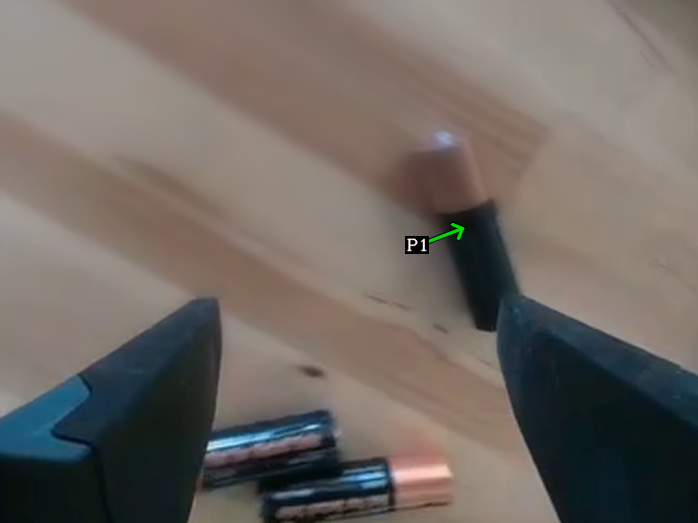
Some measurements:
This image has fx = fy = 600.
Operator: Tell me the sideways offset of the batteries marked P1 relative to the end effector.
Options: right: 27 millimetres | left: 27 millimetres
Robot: right: 27 millimetres
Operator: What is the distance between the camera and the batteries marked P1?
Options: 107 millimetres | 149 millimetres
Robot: 149 millimetres
